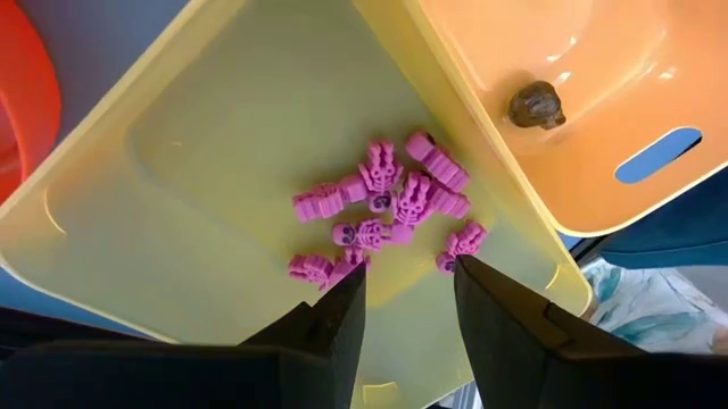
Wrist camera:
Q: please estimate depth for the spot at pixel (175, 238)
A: 0.178 m.
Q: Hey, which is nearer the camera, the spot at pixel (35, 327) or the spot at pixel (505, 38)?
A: The spot at pixel (505, 38).
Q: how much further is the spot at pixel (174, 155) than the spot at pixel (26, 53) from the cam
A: 0.044 m.
